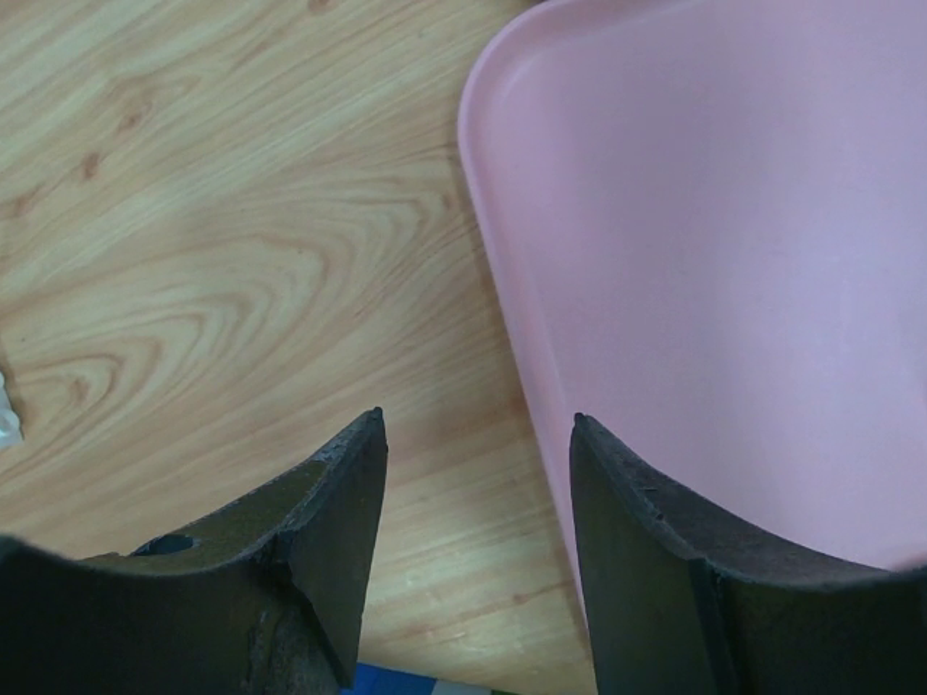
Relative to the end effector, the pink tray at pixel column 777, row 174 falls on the right.
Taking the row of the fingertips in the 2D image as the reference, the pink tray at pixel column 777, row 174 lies above it.
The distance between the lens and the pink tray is 0.174 metres.
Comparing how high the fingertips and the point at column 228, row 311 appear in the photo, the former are lower.
